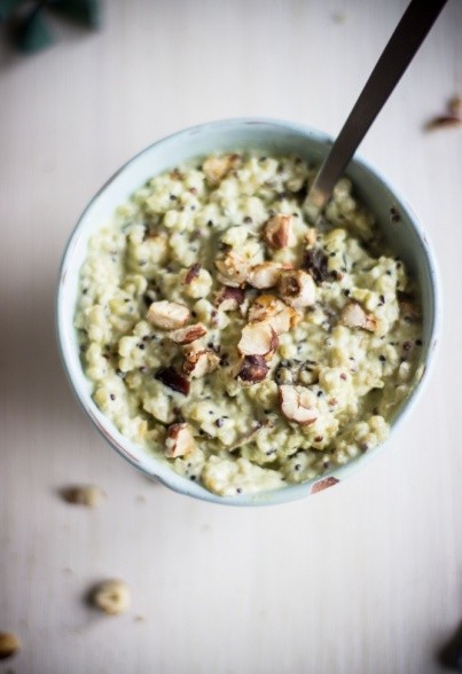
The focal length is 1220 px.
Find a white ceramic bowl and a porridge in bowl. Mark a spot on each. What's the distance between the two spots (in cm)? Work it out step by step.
White ceramic bowl: pixel (225, 142), depth ≈ 40.0 cm
Porridge in bowl: pixel (247, 324), depth ≈ 37.4 cm
Difference across the image ≈ 6.1 cm
Depth difference = 40.0 − 37.4 = 2.6 cm
Total distance = √(difference across the image² + depth difference²) = √(6.1² + 2.6²) = 6.6 cm
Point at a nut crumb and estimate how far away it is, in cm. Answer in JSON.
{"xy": [83, 495], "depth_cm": 43.7}
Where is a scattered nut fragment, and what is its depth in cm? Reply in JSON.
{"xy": [273, 313], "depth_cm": 37.4}
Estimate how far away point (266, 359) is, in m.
0.37
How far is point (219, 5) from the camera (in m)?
0.46
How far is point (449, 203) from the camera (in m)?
0.45
